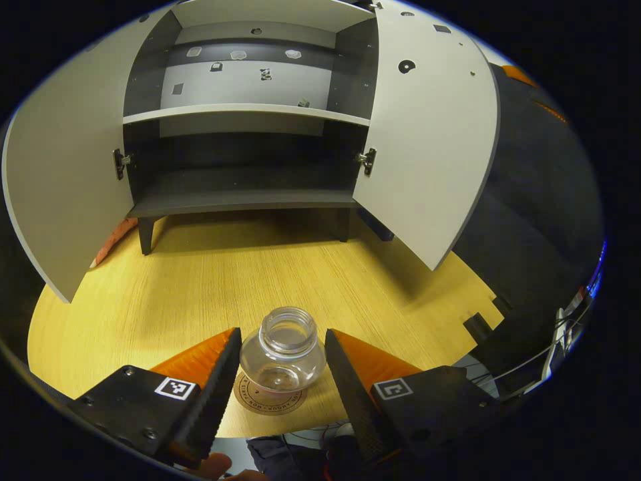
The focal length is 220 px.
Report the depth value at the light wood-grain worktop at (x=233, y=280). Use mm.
328 millimetres, roughly.
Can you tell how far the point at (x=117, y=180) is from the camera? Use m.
0.192 metres, roughly.
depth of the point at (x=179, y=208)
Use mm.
Roughly 285 millimetres from the viewpoint.
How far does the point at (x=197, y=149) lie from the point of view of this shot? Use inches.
Looks like 17.2 inches.
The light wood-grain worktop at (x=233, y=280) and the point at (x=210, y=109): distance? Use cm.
approx 31.5 centimetres
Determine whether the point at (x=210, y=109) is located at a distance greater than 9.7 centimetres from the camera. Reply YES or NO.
YES.
